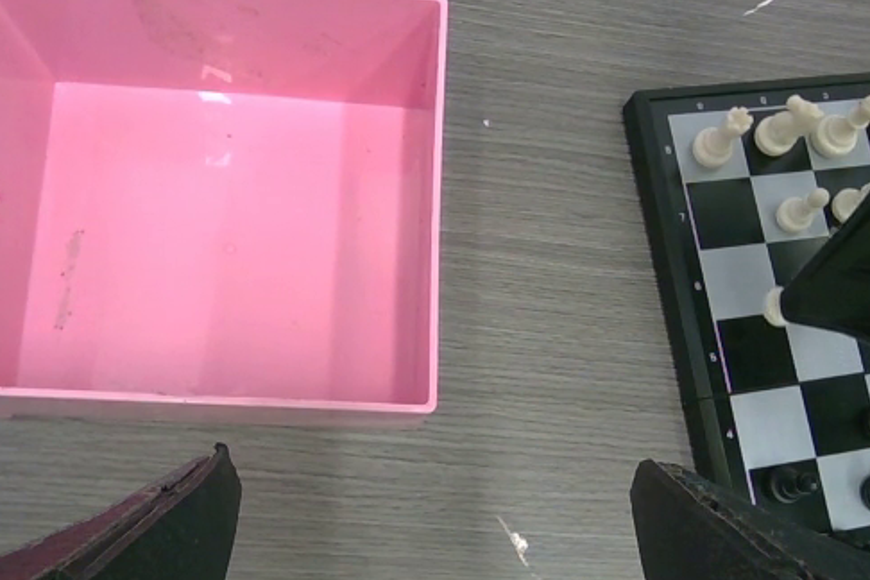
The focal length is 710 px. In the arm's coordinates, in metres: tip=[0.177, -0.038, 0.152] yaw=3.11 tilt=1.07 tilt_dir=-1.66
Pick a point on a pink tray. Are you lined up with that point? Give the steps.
Pink tray: pixel (169, 215)
Where the gripper would land, going straight down: (402, 503)
Offset right in the picture ≈ -0.100 m
Offset up in the picture ≈ 0.119 m
Picture right, in the arm's axes = (cos(yaw), sin(yaw)) = (cos(3.11), sin(3.11)) = (-1.000, 0.032)
Picture up, in the arm's axes = (-sin(yaw), cos(yaw)) = (-0.032, -1.000)
Move = offset right × picture right + offset up × picture up = -0.100 × (-1.000, 0.032) + 0.119 × (-0.032, -1.000) = (0.096, -0.122) m
New position = tip + move = (0.177, -0.038) + (0.096, -0.122) = (0.273, -0.160) m
Distance to move = √(0.096² + (-0.122)²) = 0.155 m
Lined up (within 0.02 m)? 0.155 ≥ 0.02, so no
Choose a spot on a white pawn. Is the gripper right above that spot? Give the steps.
White pawn: pixel (713, 144)
Where the gripper would land, going straight down: (402, 503)
Offset right in the picture ≈ 0.131 m
Offset up in the picture ≈ 0.154 m
Picture right, in the arm's axes = (cos(yaw), sin(yaw)) = (cos(3.11), sin(3.11)) = (-1.000, 0.032)
Picture up, in the arm's axes = (-sin(yaw), cos(yaw)) = (-0.032, -1.000)
Move = offset right × picture right + offset up × picture up = 0.131 × (-1.000, 0.032) + 0.154 × (-0.032, -1.000) = (-0.136, -0.150) m
New position = tip + move = (0.177, -0.038) + (-0.136, -0.150) = (0.041, -0.188) m
Distance to move = √((-0.136)² + (-0.150)²) = 0.202 m
Lined up (within 0.02 m)? 0.202 ≥ 0.02, so no
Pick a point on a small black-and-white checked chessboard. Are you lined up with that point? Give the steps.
Small black-and-white checked chessboard: pixel (772, 394)
Where the gripper would land, going straight down: (402, 503)
Offset right in the picture ≈ 0.154 m
Offset up in the picture ≈ 0.045 m
Picture right, in the arm's axes = (cos(yaw), sin(yaw)) = (cos(3.11), sin(3.11)) = (-1.000, 0.032)
Picture up, in the arm's axes = (-sin(yaw), cos(yaw)) = (-0.032, -1.000)
Move = offset right × picture right + offset up × picture up = 0.154 × (-1.000, 0.032) + 0.045 × (-0.032, -1.000) = (-0.155, -0.040) m
New position = tip + move = (0.177, -0.038) + (-0.155, -0.040) = (0.022, -0.078) m
Distance to move = √((-0.155)² + (-0.040)²) = 0.160 m
Lined up (within 0.02 m)? 0.160 ≥ 0.02, so no
